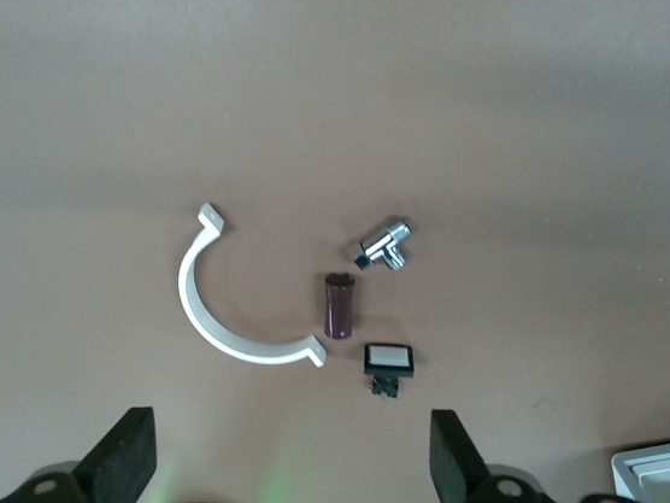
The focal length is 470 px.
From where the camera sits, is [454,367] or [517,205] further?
[454,367]

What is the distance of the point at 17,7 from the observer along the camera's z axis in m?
0.38

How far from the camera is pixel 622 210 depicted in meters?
0.42

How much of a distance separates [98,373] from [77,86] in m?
0.33

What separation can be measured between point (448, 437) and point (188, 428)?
52.0 centimetres

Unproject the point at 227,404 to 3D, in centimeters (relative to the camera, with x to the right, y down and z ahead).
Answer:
(-12.9, 18.2, 54.9)

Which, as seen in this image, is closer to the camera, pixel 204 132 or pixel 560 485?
pixel 204 132

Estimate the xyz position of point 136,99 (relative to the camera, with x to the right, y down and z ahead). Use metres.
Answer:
(-0.174, -0.133, 0.404)

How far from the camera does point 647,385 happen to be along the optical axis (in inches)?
19.50

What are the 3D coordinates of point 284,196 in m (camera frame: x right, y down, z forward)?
(-0.047, -0.051, 0.433)

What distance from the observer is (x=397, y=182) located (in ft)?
1.38

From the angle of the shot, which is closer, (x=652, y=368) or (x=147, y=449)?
(x=147, y=449)

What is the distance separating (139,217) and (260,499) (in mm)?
415

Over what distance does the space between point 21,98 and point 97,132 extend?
0.07 metres

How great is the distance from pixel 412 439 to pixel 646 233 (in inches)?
12.98

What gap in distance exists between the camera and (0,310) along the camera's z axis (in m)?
0.51

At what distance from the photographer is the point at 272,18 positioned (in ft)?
1.22

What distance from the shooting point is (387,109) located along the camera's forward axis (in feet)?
1.29

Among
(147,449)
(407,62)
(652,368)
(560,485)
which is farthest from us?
(560,485)

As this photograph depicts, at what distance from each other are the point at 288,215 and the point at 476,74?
7.91 inches

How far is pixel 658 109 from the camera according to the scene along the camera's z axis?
1.248ft

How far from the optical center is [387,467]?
1.885ft

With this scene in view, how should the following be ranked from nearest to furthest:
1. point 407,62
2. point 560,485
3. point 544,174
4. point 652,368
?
point 407,62 < point 544,174 < point 652,368 < point 560,485
